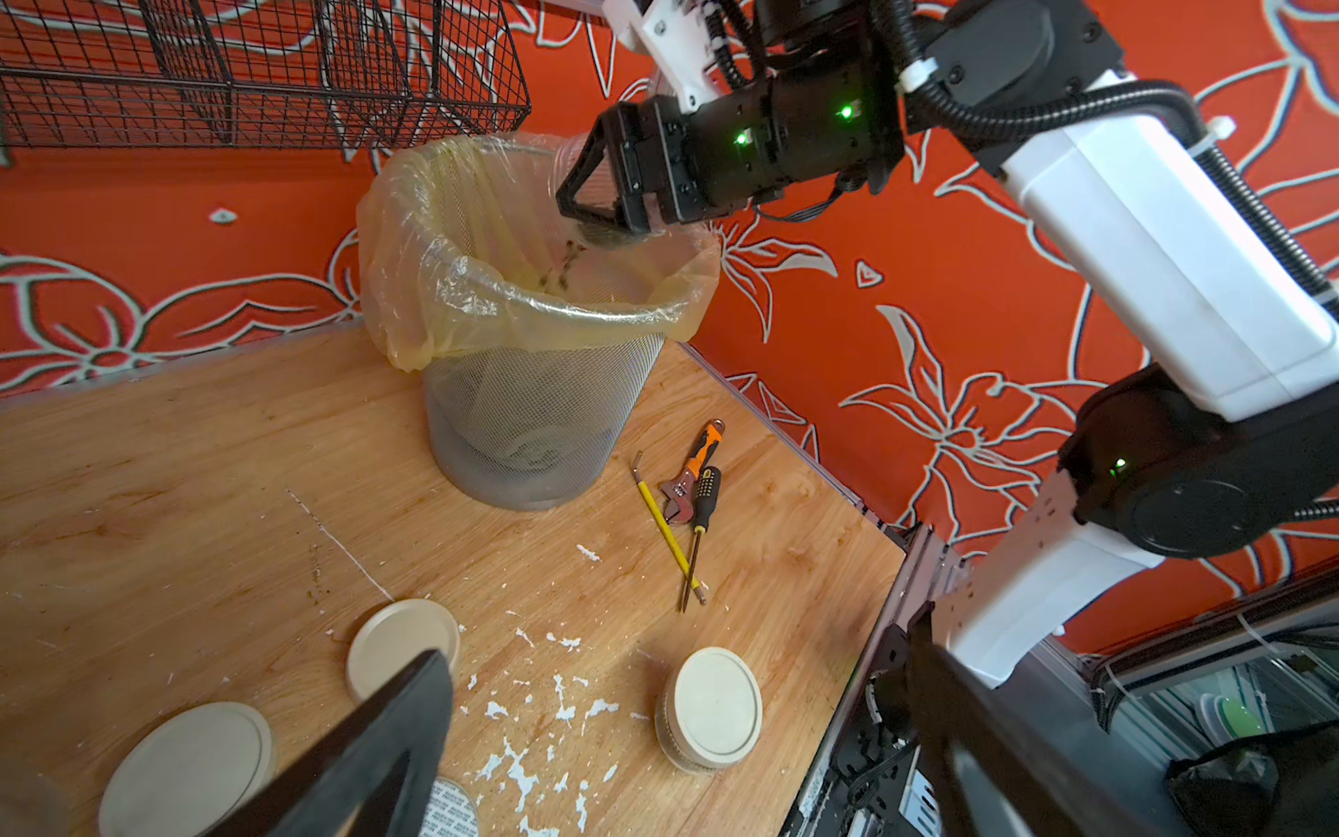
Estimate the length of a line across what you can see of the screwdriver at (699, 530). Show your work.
True size ≈ 15.5 cm
Opposite edges: (690, 589), (710, 466)
Size in pixels = √((710 - 690)² + (589 - 466)²) = 125 px
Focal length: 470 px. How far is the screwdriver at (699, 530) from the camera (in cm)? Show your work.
Distance from the camera = focal length × true size / size in pixels = 470 × 15.5 / 125 = 58.3 cm
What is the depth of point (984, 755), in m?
0.073
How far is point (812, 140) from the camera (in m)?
0.267
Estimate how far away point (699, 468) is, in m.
0.652
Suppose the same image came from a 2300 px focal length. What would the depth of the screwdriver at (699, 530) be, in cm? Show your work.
Distance from the camera = focal length × true size / size in pixels = 2300 × 15.5 / 125 = 285.2 cm
